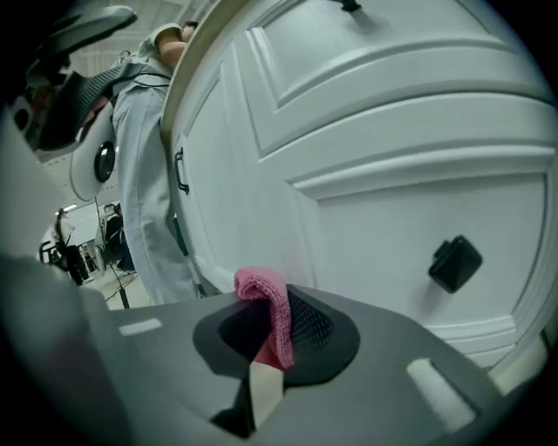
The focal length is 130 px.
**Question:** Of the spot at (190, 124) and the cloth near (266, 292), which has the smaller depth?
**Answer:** the cloth near (266, 292)

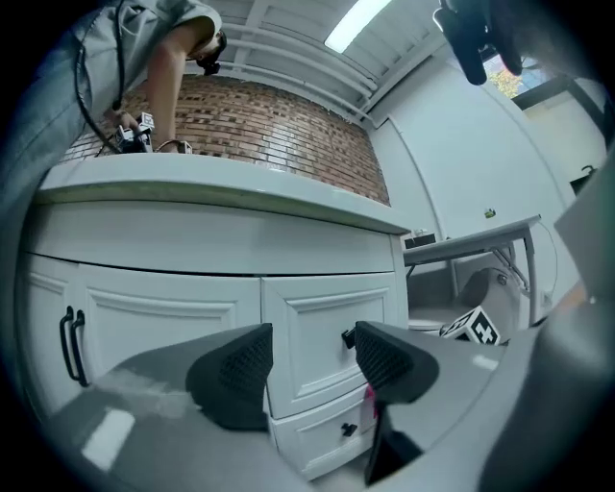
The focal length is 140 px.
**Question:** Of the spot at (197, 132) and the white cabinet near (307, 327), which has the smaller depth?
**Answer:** the white cabinet near (307, 327)

